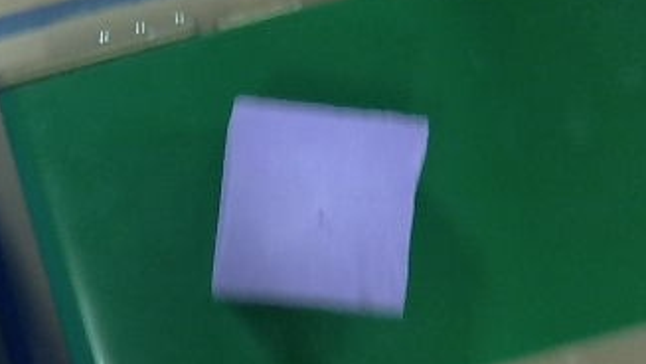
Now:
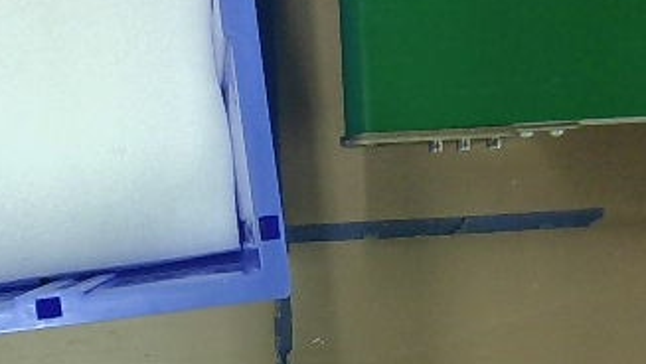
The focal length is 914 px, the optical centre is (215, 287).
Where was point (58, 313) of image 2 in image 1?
out of view
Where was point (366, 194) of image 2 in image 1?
out of view
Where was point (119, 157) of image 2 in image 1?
out of view
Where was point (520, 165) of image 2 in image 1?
out of view
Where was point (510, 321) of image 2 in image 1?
out of view
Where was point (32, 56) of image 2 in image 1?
out of view
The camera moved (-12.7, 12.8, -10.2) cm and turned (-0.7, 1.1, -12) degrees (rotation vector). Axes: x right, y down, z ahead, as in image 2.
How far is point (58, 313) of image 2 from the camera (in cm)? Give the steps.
In image 1: out of view, so can't triangulate
Depth by eye ≈ 37.4 cm
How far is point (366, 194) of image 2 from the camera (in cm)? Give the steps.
In image 1: out of view, so can't triangulate
Depth by eye ≈ 51.2 cm
